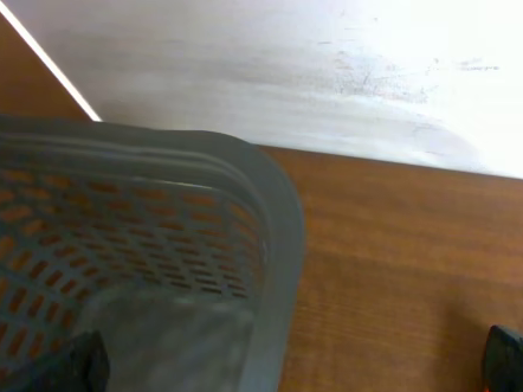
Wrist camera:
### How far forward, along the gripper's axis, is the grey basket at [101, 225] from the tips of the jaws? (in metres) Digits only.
0.219

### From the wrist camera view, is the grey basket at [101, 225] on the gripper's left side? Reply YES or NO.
YES

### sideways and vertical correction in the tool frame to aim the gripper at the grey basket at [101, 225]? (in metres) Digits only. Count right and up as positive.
[-0.168, -0.081]

